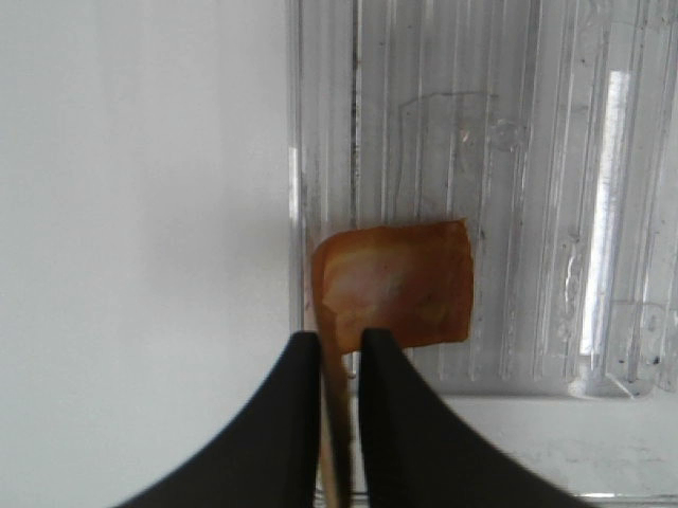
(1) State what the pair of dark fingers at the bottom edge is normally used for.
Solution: Gripping and holding objects
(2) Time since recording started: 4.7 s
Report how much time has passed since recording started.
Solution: 4.7 s
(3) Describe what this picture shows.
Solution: A thin reddish-brown piece of material lies over a clear ribbed plastic container on a pale surface, with dark gripper fingers at the bottom edge.
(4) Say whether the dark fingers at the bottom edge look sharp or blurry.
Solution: Blurry
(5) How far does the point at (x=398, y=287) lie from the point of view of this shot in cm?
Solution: 17.6 cm
